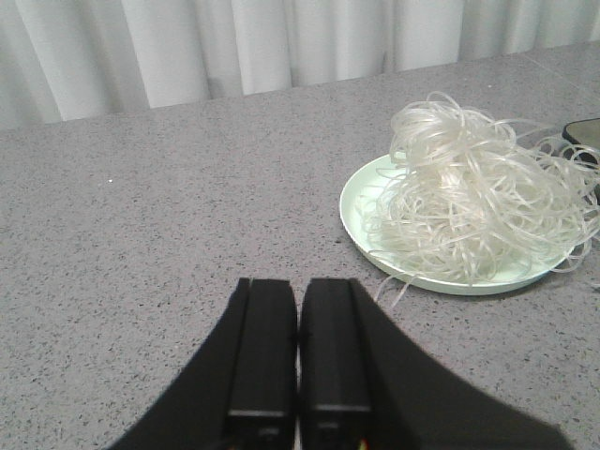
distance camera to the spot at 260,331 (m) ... 0.093
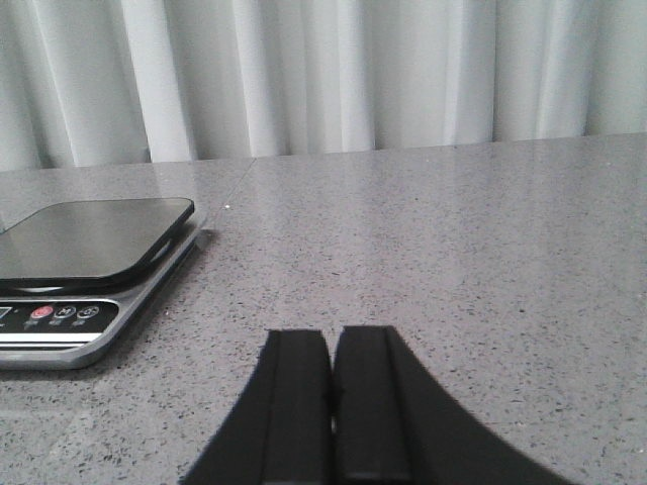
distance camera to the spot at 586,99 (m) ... 0.666
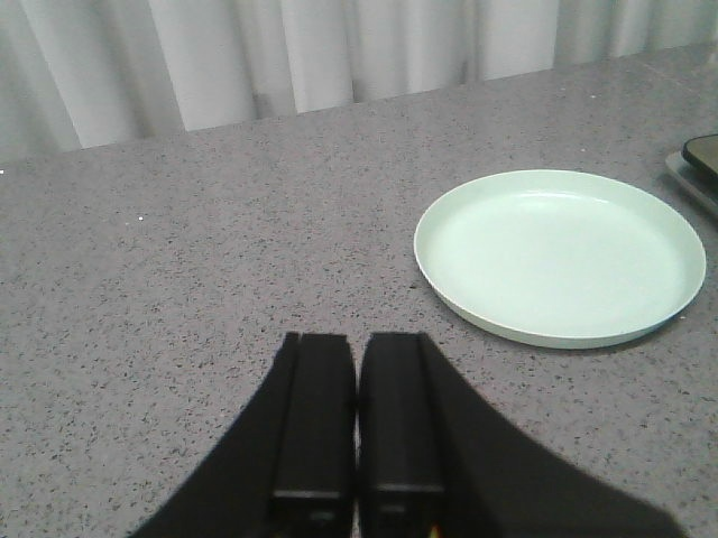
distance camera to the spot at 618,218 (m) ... 0.412
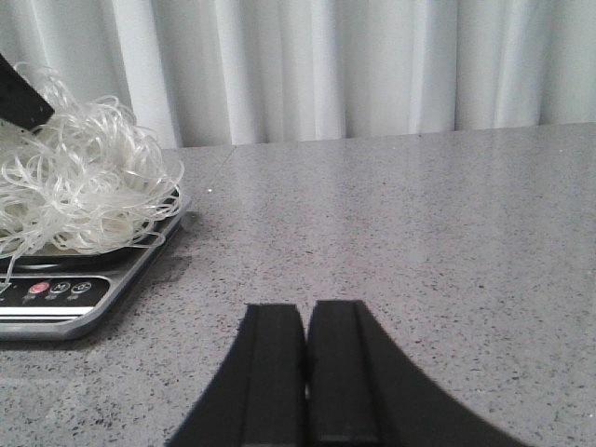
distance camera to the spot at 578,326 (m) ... 0.260
